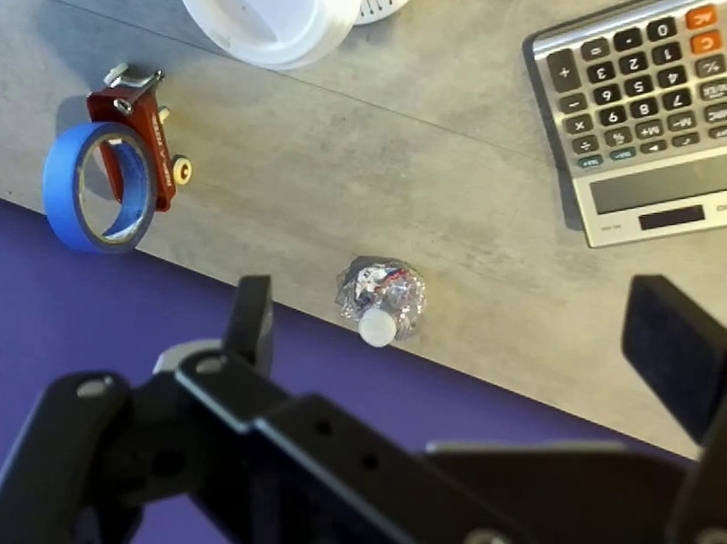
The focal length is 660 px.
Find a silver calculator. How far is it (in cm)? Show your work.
Location: (634, 67)
Edges: (625, 4), (664, 235)
Apparent size = sqrt((664 - 625)^2 + (235 - 4)^2) = 234 px
Actual size ≈ 14.3 cm
Depth = focal length * actual size / apparent size = 660 * 14.3 / 234 = 40.3 cm
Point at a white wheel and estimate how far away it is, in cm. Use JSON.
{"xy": [183, 168], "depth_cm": 52.9}
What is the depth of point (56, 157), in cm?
43.5
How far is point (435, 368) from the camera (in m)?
0.585
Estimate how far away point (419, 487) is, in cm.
7.8
